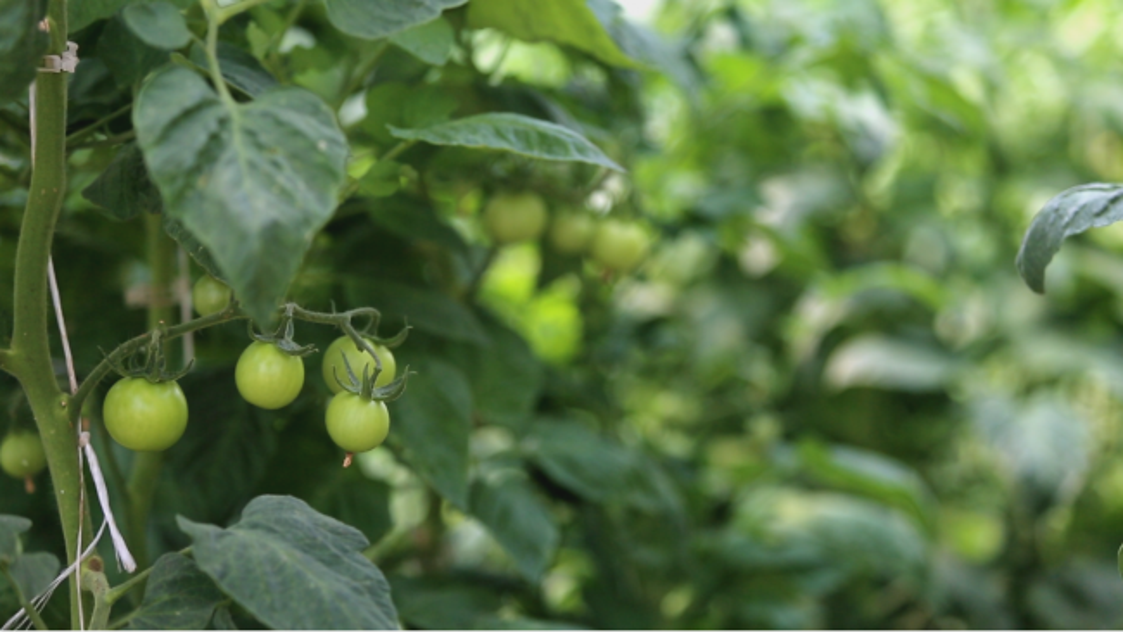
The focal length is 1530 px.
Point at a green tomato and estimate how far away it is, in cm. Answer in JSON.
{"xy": [145, 415], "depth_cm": 57.3}
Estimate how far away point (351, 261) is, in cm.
79.8
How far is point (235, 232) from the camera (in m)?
0.483
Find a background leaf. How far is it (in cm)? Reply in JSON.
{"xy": [512, 137], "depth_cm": 60.9}
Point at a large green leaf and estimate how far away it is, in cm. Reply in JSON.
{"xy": [242, 176], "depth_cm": 49.5}
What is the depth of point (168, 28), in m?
0.540
